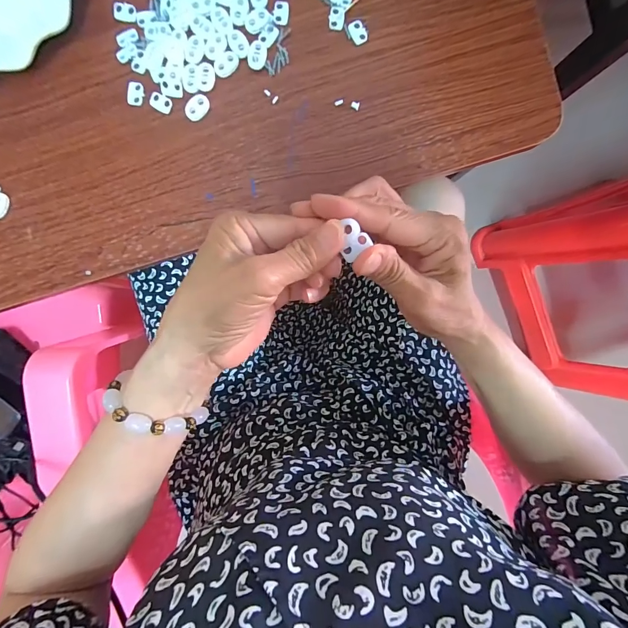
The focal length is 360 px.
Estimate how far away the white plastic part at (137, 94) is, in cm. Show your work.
Endpoints: (136, 81), (136, 106)
Physical size ≈ 2.1 cm
Apparent size = 106 - 81 = 25 px
Distance from the camera = focal length * physical size / apparent size = 360 * 2.1 / 25 = 30.2 cm
